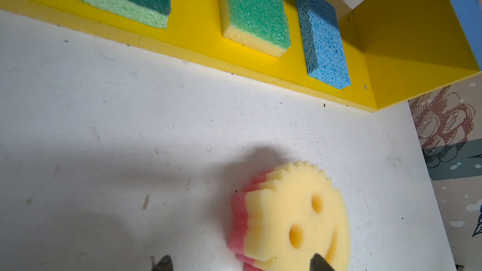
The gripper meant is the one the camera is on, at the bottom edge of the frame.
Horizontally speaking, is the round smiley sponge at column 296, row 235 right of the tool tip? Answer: Yes
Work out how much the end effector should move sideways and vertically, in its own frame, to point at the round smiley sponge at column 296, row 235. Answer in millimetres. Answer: 41 millimetres right; 27 millimetres down
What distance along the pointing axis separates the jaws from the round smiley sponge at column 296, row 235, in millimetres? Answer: 39 millimetres
